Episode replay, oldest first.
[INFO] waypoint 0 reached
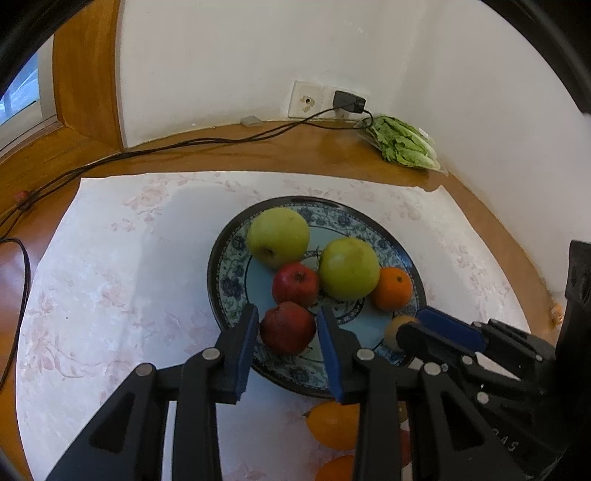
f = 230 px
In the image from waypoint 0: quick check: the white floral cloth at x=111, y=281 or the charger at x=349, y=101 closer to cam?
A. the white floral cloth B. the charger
A. the white floral cloth
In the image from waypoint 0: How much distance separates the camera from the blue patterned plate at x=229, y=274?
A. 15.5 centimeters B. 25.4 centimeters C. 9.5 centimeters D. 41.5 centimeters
A. 15.5 centimeters
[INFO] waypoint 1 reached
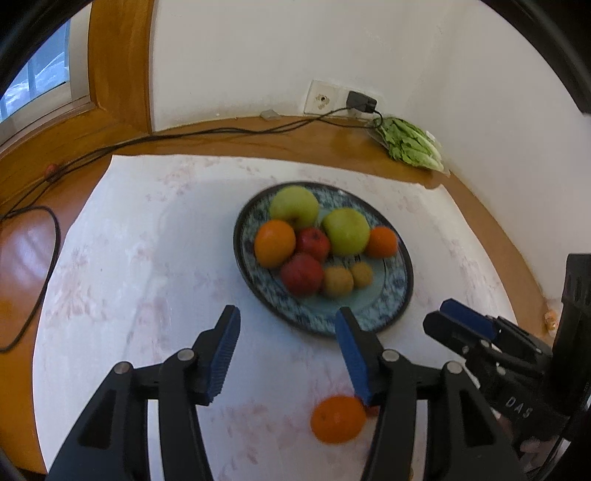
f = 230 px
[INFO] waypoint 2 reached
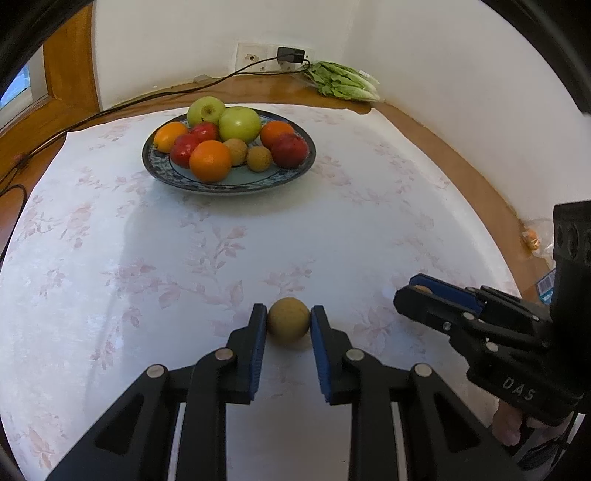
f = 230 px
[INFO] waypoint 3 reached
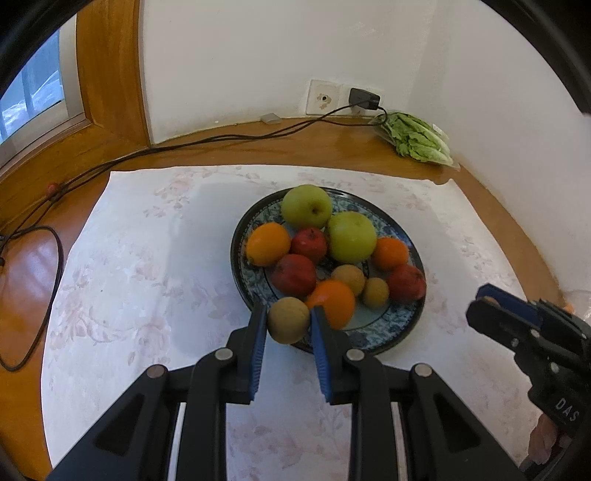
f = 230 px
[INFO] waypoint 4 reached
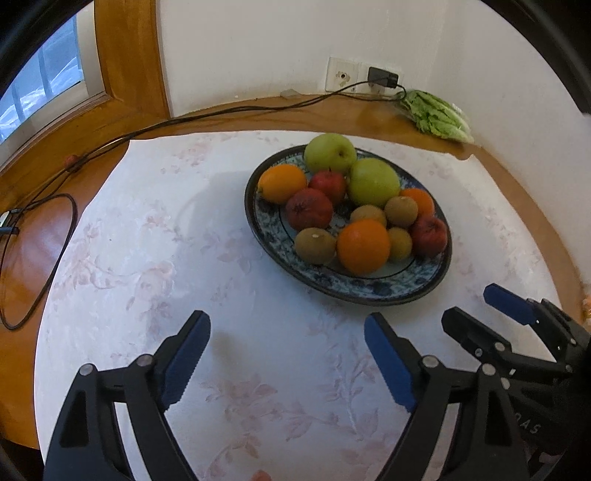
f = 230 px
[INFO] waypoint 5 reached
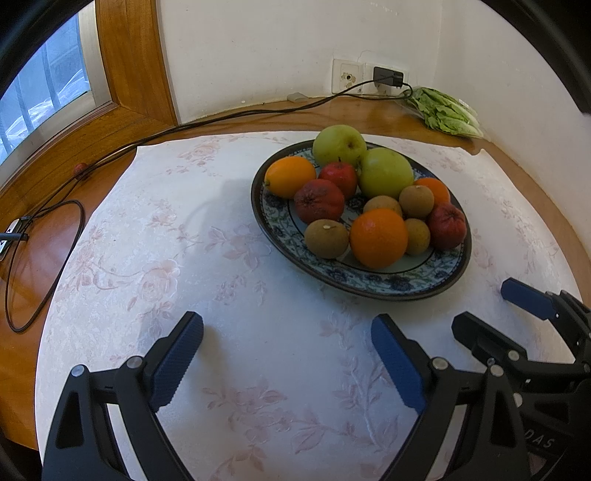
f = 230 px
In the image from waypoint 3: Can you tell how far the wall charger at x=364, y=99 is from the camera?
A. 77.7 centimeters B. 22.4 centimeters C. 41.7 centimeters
C. 41.7 centimeters
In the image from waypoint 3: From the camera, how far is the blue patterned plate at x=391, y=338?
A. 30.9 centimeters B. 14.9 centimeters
B. 14.9 centimeters
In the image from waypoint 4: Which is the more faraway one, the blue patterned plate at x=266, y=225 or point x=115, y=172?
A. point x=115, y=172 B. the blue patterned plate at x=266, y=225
A. point x=115, y=172
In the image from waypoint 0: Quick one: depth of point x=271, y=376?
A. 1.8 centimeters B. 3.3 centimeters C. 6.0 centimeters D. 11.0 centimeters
D. 11.0 centimeters
